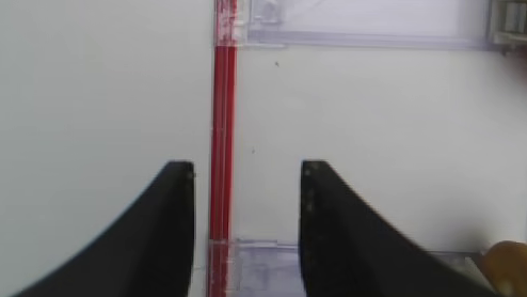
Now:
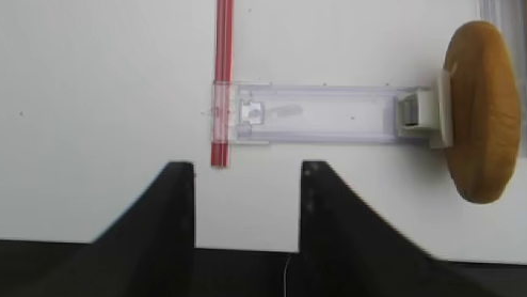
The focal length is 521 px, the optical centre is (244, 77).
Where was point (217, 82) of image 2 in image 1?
[212, 242]
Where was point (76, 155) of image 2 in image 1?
out of view
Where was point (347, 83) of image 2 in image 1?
hidden
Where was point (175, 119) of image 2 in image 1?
hidden
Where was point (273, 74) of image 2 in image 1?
[280, 230]
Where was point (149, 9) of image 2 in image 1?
[126, 148]
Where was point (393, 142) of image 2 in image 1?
out of view
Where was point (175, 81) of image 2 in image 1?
hidden
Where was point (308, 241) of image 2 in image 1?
on the gripper
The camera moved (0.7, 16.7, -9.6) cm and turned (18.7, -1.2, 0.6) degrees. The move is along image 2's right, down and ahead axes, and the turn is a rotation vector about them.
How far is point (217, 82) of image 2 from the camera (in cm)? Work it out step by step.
Same point in image 1: (212, 242)
Lens distortion: small
Corrected for the turn = (212, 242) rotated by (-18.7, 1.2, -0.6) degrees = (221, 459)
Disparity in y = 459 - 82 = 377 px
Pixels from centre = 459 - 77 = 382 px
Depth = (focal length · move down - pixels from centre · move ahead) / disparity = (521 · 16.7 - 382 · (-9.6)) / 377 = (8700.7 - (-3667.2)) / 377 = 12367.9 / 377 = 32.8 cm
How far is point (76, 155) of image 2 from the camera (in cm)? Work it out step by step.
Same point in image 1: out of view, so can't triangulate
Depth ≈ 32.9 cm
